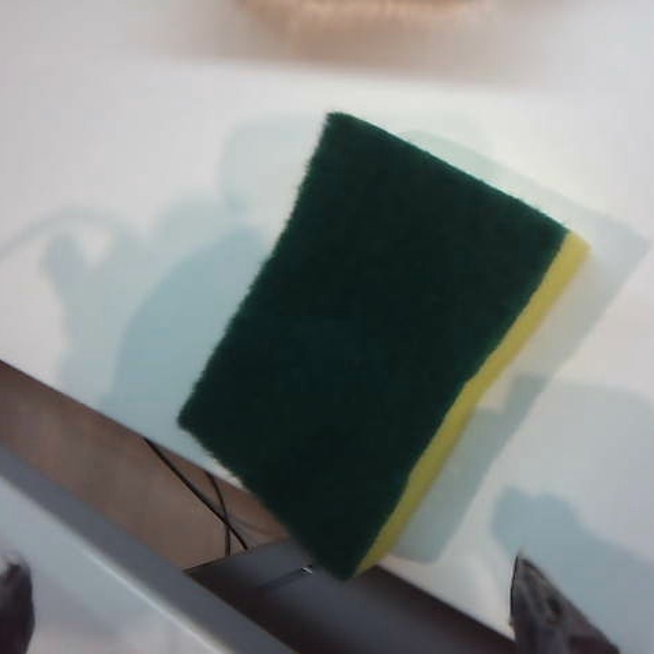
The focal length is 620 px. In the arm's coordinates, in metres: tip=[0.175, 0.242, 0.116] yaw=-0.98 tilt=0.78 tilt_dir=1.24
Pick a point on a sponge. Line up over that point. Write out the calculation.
Sponge: at (409, 275)
Going straight down, the gripper lands at: (466, 475)
Offset right in the image ≈ -0.005 m
Offset up in the image ≈ 0.053 m
Image right, in the arm's axes = (cos(yaw), sin(yaw)) = (cos(-0.98), sin(-0.98)) = (0.557, -0.830)
Image up, in the arm's axes = (-sin(yaw), cos(yaw)) = (0.830, 0.557)
Move = offset right × image right + offset up × image up = -0.005 × (0.557, -0.830) + 0.053 × (0.830, 0.557) = (0.041, 0.034) m
Goal = tip + move = (0.175, 0.242) + (0.041, 0.034) = (0.216, 0.276) m
Distance to move = √(0.041² + 0.034²) = 0.053 m
Already lined up (within 0.02 m)? 0.053 ≥ 0.02, so no
